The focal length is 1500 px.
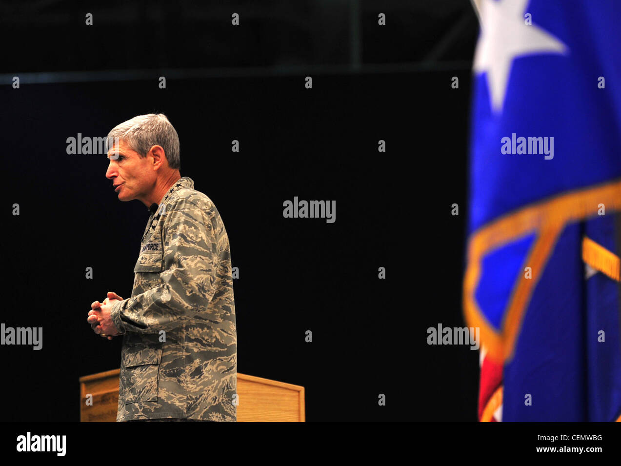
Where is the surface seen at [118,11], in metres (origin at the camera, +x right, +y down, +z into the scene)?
(-1.06, -1.22, 8.28)

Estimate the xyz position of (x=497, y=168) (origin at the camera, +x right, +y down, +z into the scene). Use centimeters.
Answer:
(58, -20, 468)

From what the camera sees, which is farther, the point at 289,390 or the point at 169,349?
the point at 289,390

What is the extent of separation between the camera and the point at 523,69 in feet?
15.3

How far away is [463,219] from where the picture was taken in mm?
8173

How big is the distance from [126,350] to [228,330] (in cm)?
31

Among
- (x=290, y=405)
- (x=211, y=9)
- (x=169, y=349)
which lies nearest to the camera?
(x=169, y=349)

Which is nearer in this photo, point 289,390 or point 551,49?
point 551,49

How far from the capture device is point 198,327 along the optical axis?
4293 mm

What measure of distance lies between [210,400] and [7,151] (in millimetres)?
4642

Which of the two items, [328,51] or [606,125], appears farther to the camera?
[328,51]

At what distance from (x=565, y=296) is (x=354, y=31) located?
13.0 ft

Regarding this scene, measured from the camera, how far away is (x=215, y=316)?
4.35 metres

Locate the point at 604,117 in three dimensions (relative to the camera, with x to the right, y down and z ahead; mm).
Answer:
(875, -344, 4458)

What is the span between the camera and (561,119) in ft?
14.9

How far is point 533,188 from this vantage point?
4567 millimetres

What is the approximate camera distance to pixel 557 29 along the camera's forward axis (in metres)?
4.56

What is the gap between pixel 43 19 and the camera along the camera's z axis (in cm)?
837

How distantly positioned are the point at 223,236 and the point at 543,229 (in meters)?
0.96

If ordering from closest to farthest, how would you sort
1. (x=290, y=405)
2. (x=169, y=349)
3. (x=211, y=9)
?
(x=169, y=349)
(x=290, y=405)
(x=211, y=9)

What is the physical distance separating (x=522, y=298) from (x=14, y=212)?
468 cm

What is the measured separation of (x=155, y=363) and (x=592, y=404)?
1.31 m

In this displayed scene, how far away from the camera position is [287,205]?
27.4 ft
